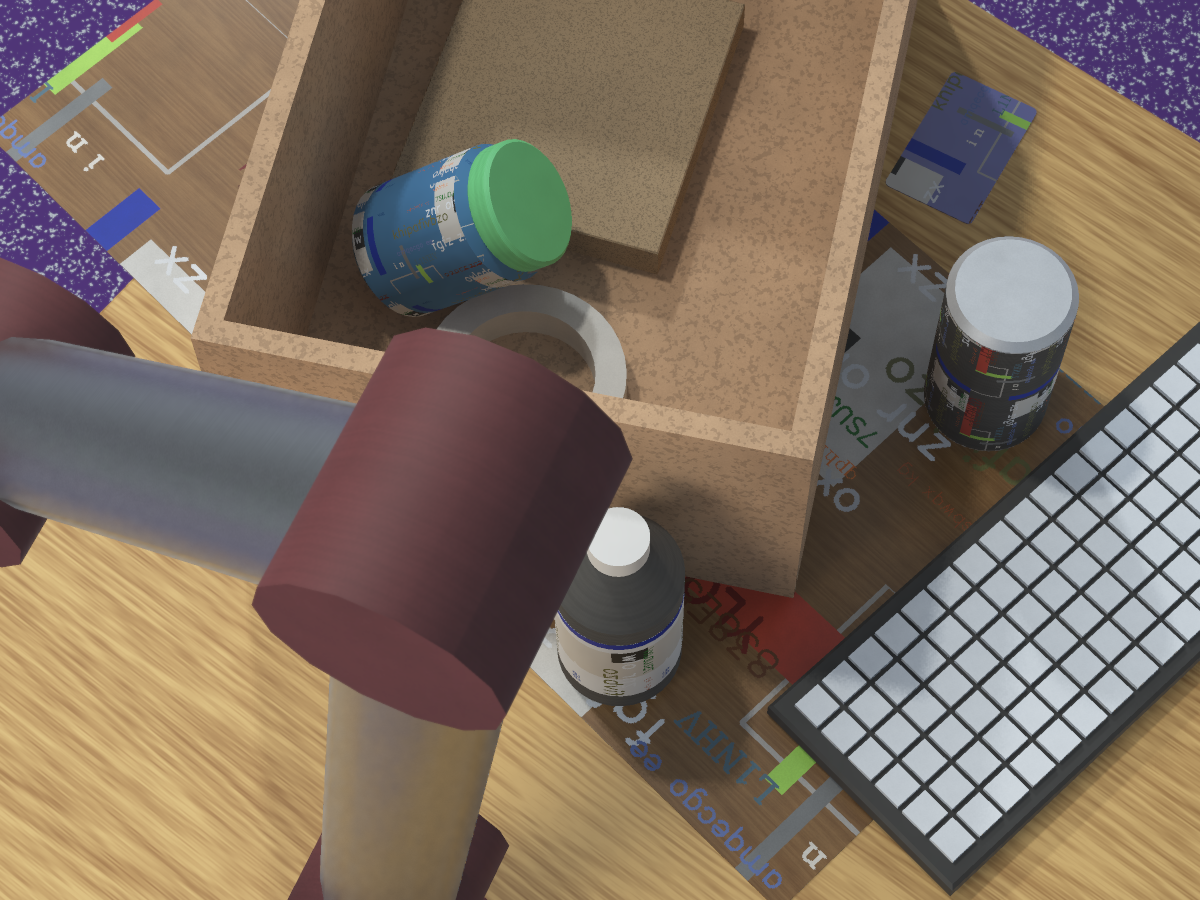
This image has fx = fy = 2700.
### i need the depth for the can at column 999, row 342
Write numbers in words.
One hundred thirty-three centimetres

### Let me know the depth of the card at column 961, row 147. Write numbers in words.
One hundred fifty-two centimetres

### For pixel column 931, row 391 and pixel column 464, row 880, which is farther from the camera?
Pixel column 931, row 391

### what is distance of pixel column 968, row 146 to the camera
Write numbers in words.
One hundred fifty-two centimetres

### Can you estimate how far the can at column 999, row 342 is from the card at column 961, row 147? Write numbers in words.
Twenty-two centimetres

### How far into the scene is the jar at column 461, row 227, counting from the camera? Write numbers in words.
One hundred thirty-eight centimetres

### From where the camera is, is pixel column 462, row 456 the more distant one compared to pixel column 432, row 265?
No

